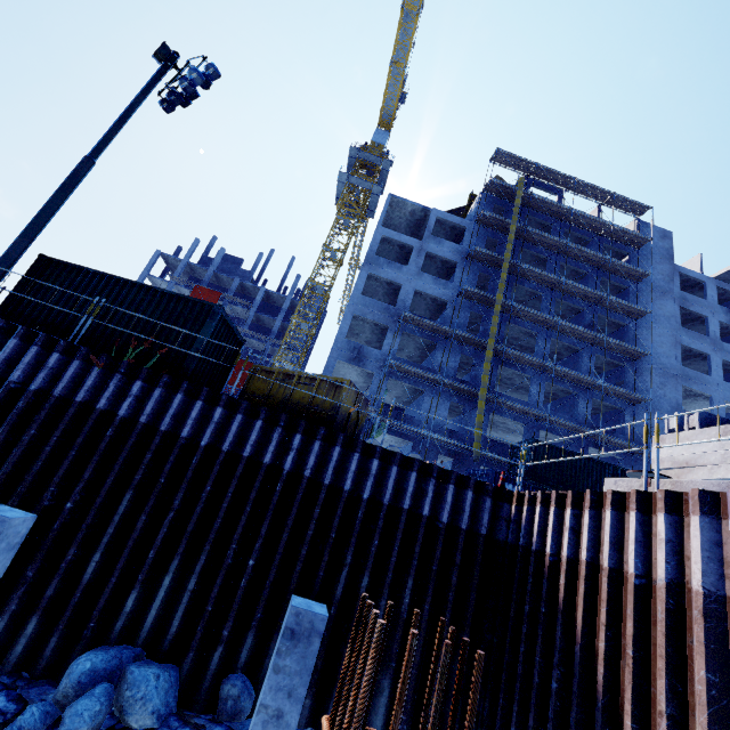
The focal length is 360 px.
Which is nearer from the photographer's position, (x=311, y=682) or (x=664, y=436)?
(x=311, y=682)

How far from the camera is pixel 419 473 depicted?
30.0 feet

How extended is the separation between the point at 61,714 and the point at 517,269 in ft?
110

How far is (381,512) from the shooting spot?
862 centimetres

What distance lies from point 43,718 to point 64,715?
19.1 inches

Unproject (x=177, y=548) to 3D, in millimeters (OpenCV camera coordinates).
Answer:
(-3990, 3893, 7762)

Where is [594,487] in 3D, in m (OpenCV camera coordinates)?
(13.24, 7.07, 21.03)

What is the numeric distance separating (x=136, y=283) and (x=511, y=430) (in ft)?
95.0

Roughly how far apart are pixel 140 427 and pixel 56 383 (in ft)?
7.53

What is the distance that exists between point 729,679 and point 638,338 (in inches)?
1352

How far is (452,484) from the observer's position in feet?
29.9

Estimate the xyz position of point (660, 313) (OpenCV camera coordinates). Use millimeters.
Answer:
(26786, -4697, 33031)

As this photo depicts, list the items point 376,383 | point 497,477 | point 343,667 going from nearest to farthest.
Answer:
point 343,667
point 497,477
point 376,383

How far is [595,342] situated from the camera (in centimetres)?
3002

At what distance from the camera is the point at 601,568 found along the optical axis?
6.20m

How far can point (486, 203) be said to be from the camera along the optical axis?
33969 mm

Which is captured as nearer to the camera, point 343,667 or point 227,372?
point 343,667

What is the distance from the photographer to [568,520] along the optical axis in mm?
7109

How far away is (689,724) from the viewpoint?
432cm

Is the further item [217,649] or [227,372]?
[227,372]

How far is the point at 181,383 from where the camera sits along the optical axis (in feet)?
29.1

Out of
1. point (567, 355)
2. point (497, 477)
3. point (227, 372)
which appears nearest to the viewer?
point (227, 372)

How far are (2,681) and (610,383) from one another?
116 feet
